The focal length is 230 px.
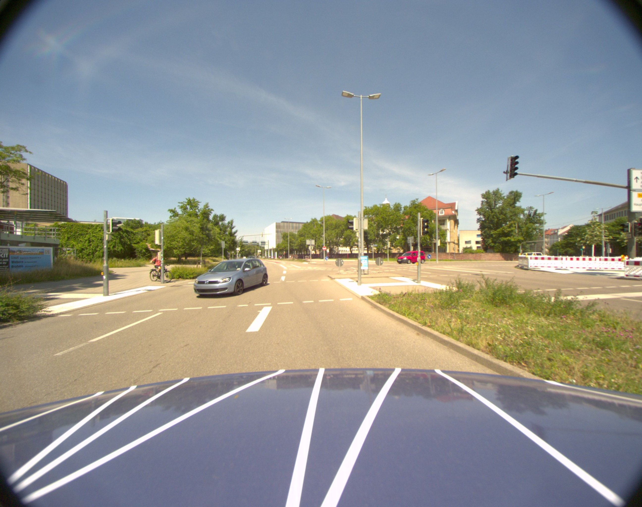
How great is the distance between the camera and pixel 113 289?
11.5 metres

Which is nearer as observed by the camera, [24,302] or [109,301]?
[24,302]

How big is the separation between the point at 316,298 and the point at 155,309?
5.48 metres

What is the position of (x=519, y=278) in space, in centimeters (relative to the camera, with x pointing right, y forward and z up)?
(1168, 1334, -133)

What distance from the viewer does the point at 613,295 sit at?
8.17 meters

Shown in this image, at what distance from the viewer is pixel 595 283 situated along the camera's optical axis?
1097 cm

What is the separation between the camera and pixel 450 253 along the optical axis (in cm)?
6677

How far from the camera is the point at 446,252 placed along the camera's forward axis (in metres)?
78.4

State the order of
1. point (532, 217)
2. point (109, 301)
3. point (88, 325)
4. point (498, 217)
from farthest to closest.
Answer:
point (498, 217) > point (532, 217) > point (109, 301) > point (88, 325)

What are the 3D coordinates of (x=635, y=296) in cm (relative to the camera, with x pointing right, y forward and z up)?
(1114, 800, -143)

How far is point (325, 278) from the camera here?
15448 mm

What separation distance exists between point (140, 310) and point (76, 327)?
5.46ft

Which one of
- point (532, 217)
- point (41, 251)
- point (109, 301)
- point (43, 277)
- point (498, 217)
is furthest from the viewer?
point (498, 217)

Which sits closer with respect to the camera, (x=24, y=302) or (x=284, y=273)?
(x=24, y=302)

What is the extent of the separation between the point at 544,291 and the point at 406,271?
34.6 feet

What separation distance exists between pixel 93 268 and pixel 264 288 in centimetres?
1492

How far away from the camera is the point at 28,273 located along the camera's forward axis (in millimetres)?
12444

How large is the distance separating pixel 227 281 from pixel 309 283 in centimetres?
521

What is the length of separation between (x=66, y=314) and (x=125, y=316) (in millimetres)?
2188

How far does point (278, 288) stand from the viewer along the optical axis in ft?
37.6

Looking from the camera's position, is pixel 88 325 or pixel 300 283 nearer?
pixel 88 325

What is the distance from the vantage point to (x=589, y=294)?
837 cm

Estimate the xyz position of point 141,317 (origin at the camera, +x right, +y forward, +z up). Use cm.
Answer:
(-529, 658, -179)
